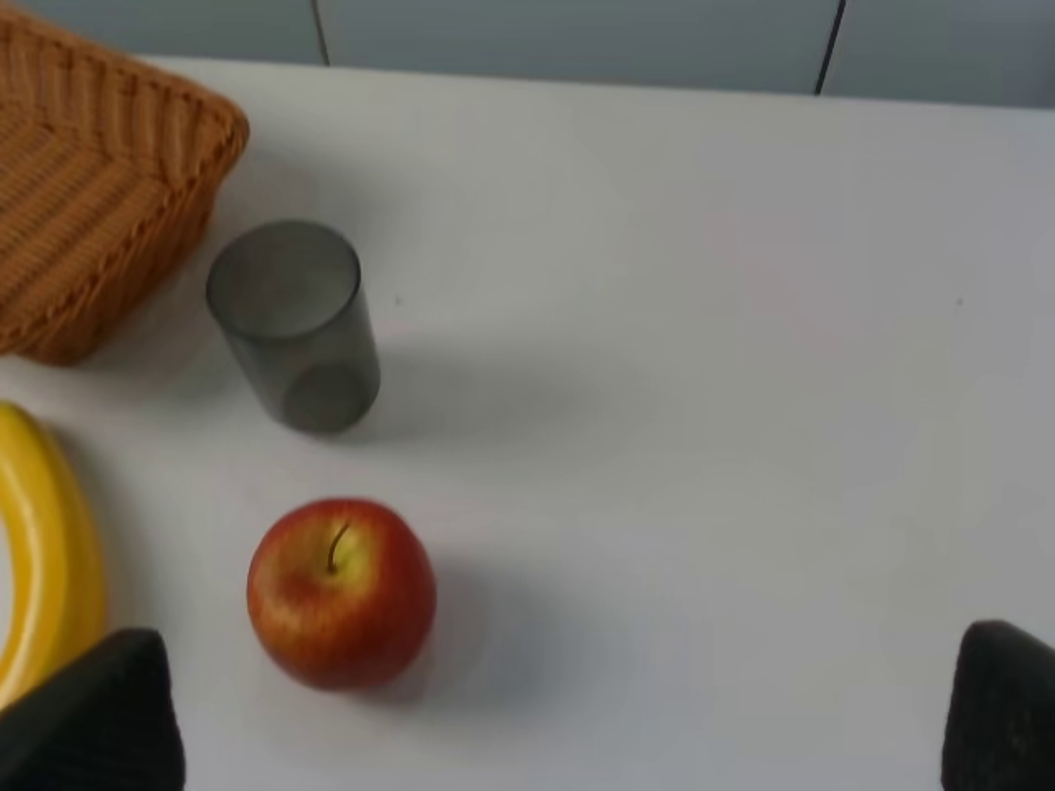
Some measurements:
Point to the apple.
x=342, y=590
